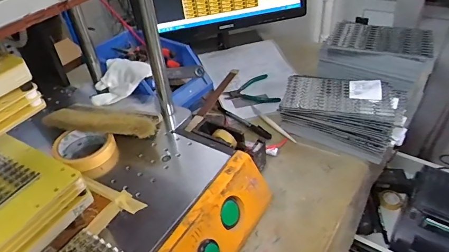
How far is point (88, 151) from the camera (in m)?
0.549
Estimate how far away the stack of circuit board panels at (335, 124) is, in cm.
66.3
